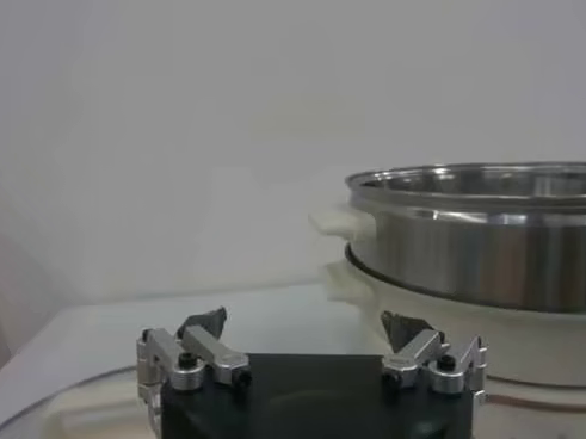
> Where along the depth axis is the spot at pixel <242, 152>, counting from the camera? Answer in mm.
659
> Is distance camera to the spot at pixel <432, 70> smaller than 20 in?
no
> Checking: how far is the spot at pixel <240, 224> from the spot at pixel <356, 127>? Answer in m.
0.262
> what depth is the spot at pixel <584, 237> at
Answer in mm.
244
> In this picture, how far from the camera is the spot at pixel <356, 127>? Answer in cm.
67.5
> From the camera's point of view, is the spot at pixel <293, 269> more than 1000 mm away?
no
